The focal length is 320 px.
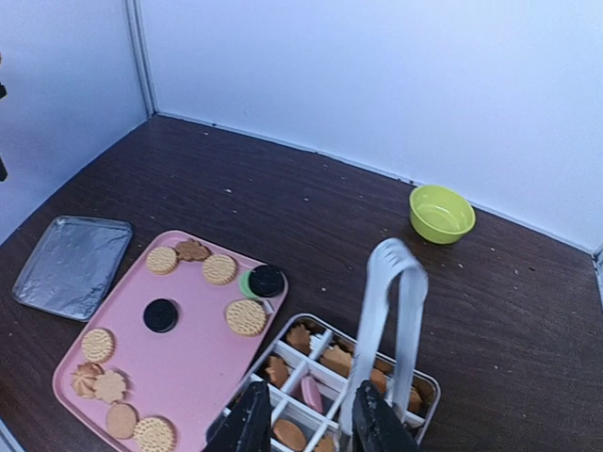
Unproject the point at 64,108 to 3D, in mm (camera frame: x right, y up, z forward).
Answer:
(-536, 254, 537)

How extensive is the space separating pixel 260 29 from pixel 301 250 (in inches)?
16.70

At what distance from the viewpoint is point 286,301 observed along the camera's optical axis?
412 millimetres

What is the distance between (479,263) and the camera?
0.471 metres

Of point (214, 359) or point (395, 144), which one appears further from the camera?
point (395, 144)

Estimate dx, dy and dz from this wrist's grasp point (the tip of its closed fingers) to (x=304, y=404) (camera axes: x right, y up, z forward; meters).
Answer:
(-0.003, -0.128, 0.196)

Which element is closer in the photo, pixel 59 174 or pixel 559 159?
pixel 559 159

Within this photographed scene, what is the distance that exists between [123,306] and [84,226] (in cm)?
19.9

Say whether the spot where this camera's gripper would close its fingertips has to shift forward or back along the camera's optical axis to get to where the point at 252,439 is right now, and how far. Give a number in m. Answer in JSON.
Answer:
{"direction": "back", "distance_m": 0.026}

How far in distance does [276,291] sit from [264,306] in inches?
1.01

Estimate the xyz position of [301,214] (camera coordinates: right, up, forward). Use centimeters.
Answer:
(-0.9, 1.5, 52.4)

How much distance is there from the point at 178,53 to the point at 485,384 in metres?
0.859

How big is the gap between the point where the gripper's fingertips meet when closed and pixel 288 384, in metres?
0.225

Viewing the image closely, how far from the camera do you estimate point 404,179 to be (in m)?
0.625

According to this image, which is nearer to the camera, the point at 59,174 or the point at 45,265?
the point at 45,265

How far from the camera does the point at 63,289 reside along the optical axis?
0.384 metres

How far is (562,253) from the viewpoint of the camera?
19.46 inches

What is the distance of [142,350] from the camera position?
1.118 ft

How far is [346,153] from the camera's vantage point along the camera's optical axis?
649 mm

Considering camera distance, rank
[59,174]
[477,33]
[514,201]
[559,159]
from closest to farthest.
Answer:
[477,33], [559,159], [514,201], [59,174]

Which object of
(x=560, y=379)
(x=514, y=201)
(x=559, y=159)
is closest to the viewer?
(x=560, y=379)

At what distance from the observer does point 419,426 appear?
10.45 inches

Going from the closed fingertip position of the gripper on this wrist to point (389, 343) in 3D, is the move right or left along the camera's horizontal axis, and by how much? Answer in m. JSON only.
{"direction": "right", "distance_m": 0.104}

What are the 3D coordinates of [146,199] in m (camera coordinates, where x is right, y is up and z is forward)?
(-0.289, 0.044, 0.529)

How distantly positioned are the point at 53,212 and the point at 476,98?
80.7cm

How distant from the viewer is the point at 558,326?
1.264ft

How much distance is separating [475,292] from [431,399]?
20.9 centimetres
